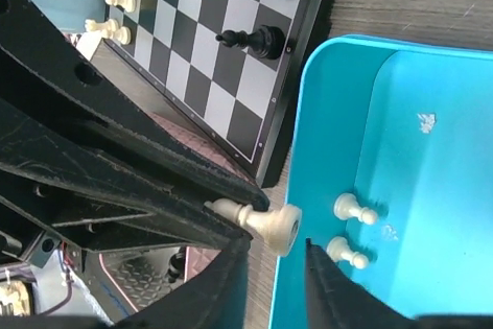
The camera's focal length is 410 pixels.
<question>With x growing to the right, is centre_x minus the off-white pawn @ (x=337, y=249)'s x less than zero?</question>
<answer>Yes.</answer>
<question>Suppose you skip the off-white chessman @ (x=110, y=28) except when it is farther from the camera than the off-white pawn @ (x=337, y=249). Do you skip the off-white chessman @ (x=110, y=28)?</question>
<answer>No.</answer>
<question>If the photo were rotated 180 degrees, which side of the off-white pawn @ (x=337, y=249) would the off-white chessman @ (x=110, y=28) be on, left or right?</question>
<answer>Right.</answer>
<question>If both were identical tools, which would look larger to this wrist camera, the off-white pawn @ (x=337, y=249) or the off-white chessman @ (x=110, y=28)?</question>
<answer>The off-white pawn.</answer>
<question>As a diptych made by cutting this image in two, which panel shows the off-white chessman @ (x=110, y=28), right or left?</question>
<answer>Left.</answer>
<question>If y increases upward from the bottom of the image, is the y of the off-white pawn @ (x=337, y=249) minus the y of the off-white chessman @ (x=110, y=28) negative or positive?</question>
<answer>Negative.</answer>
